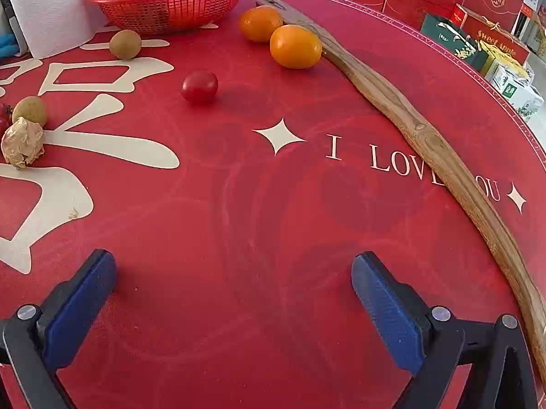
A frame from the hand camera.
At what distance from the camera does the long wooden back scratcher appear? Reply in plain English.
The estimated depth of the long wooden back scratcher from the camera is 14.1 cm.
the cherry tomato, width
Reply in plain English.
The cherry tomato measures 2.2 cm across.
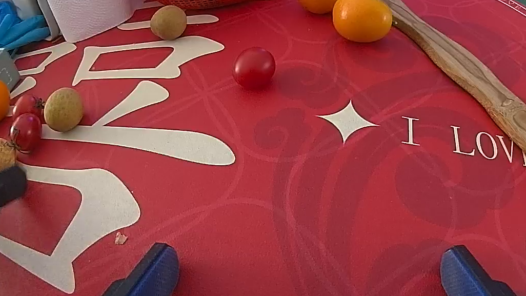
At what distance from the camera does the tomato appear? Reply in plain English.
The estimated depth of the tomato from the camera is 15.8 cm.
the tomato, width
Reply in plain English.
The tomato measures 2.2 cm across.
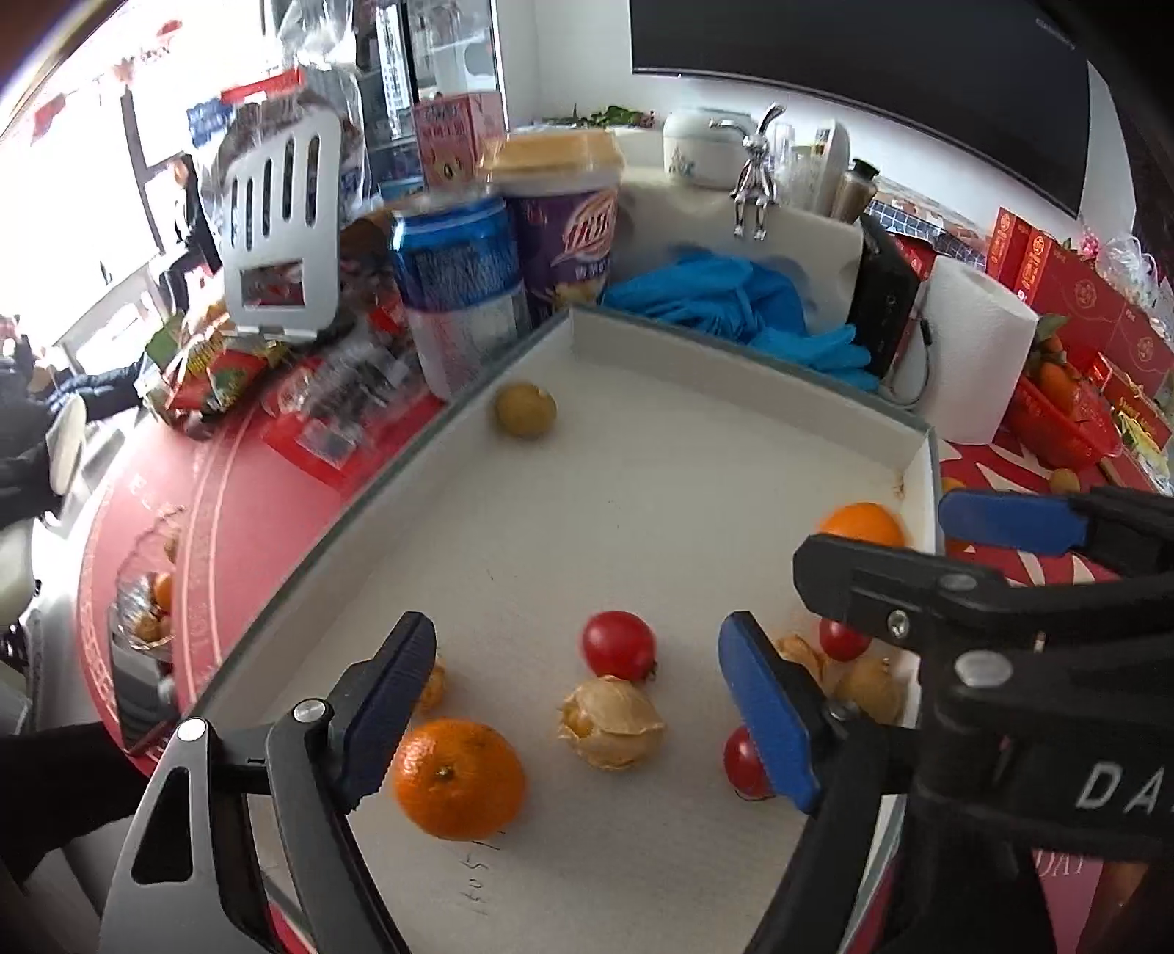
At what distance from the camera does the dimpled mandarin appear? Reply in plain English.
The estimated depth of the dimpled mandarin from the camera is 9.8 cm.
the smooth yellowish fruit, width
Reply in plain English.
The smooth yellowish fruit measures 3.1 cm across.
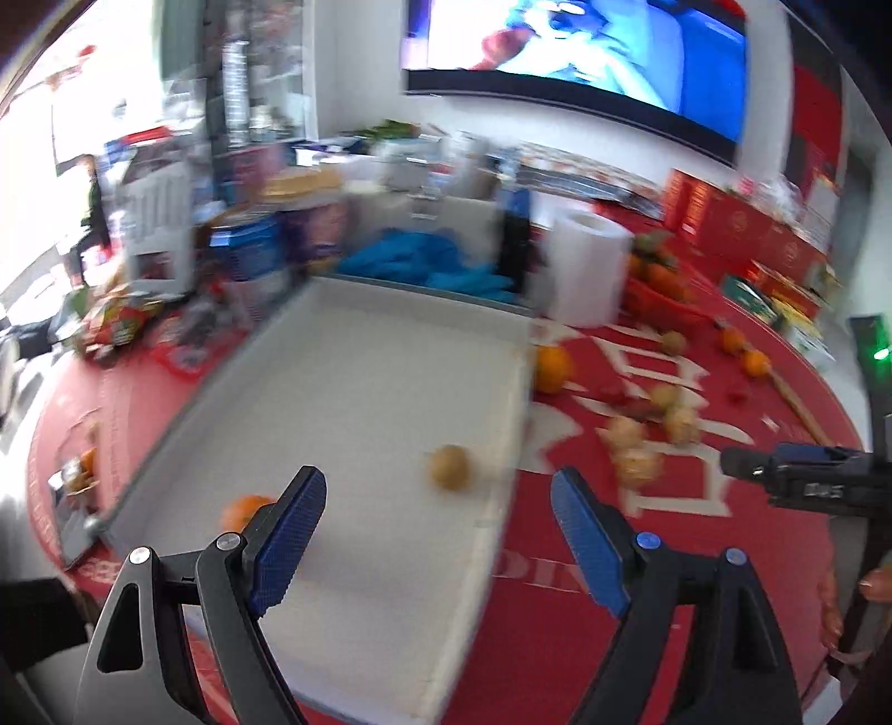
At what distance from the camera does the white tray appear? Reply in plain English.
The estimated depth of the white tray from the camera is 26.9 cm.
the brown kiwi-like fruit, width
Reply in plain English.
The brown kiwi-like fruit measures 2.6 cm across.
